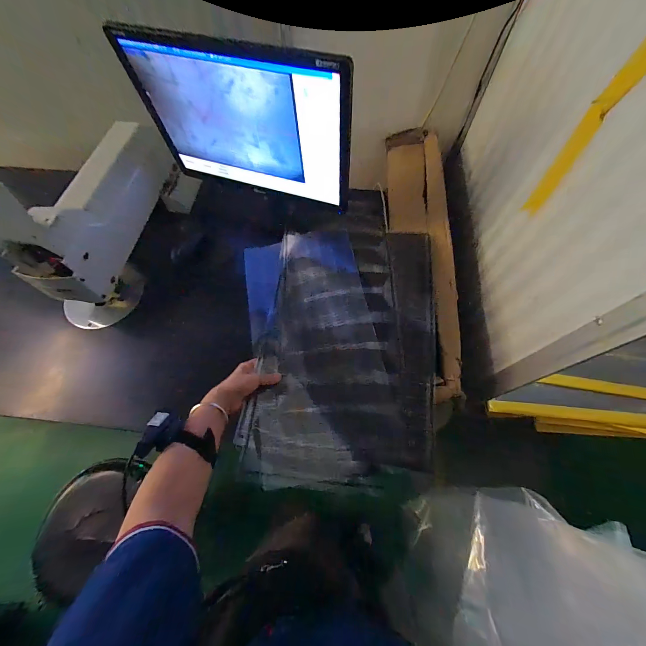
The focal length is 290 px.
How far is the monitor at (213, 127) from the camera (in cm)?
61.6
